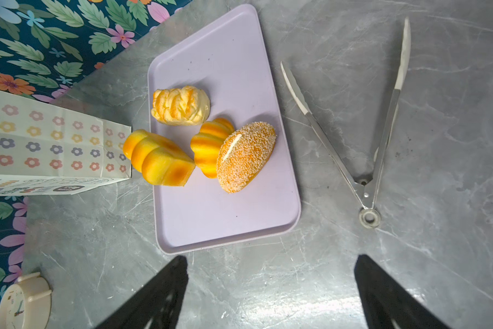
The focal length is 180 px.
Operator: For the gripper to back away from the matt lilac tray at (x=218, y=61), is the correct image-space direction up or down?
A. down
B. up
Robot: A.
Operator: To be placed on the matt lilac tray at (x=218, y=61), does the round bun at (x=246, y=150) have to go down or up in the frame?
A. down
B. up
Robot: B.
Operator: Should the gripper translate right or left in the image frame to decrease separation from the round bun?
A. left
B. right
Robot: A.
